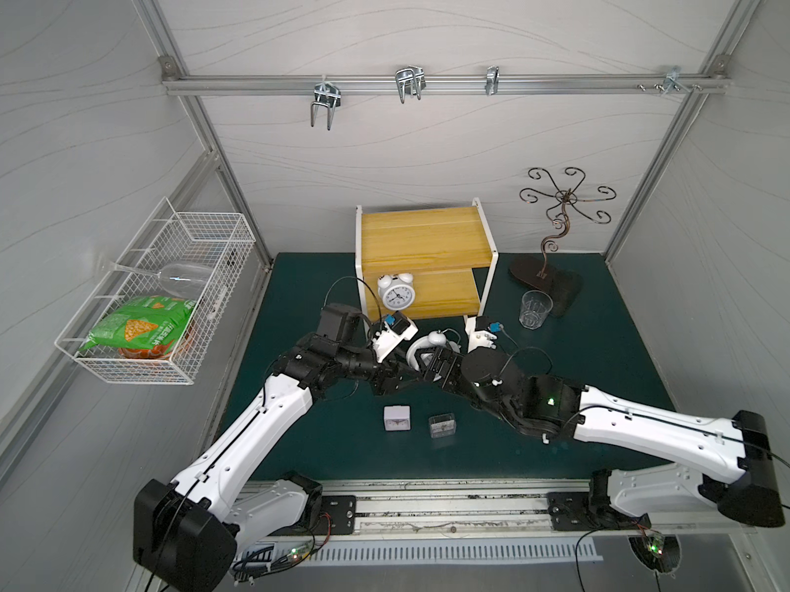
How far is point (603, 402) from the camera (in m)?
0.482
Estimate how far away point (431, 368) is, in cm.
60.0
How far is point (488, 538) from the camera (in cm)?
72.4
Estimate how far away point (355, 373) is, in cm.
63.1
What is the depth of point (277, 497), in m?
0.577
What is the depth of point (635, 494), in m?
0.593
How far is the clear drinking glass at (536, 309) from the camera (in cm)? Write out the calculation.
Opposite edges: (534, 329), (538, 289)
True span ≈ 11.5 cm
Span in the image = √((538 - 534)² + (329 - 289)²) = 40 px
Focal length ≈ 360 px
Depth = focal length × true span / span in the image = 360 × 11.5 / 40 = 103.5 cm
